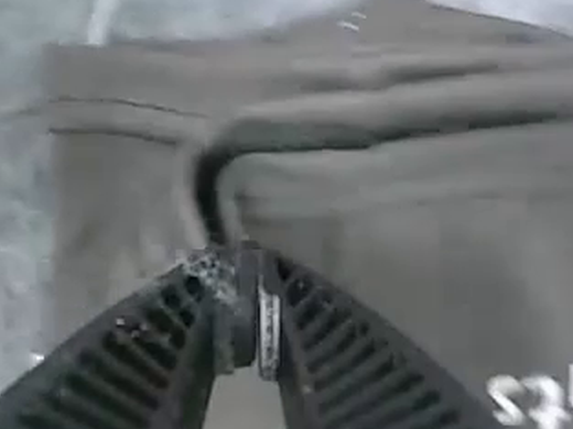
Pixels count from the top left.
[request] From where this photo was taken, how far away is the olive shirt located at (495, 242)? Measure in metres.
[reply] 0.176 m
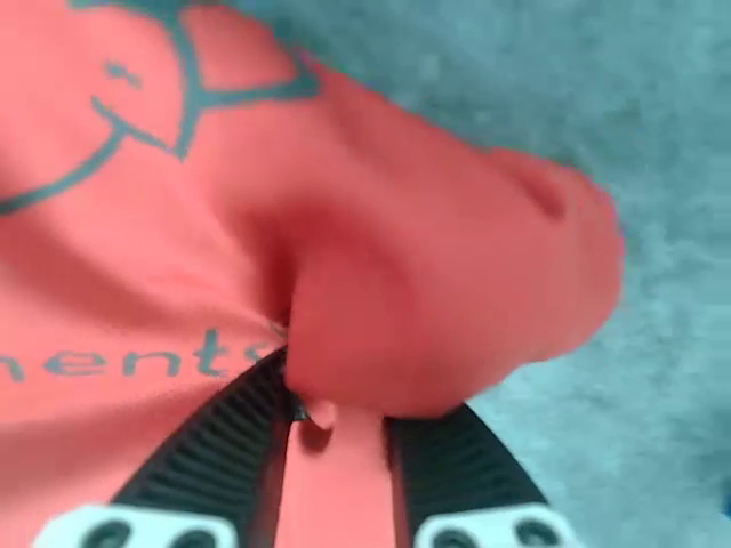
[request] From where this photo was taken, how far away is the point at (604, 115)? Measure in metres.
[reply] 0.096 m
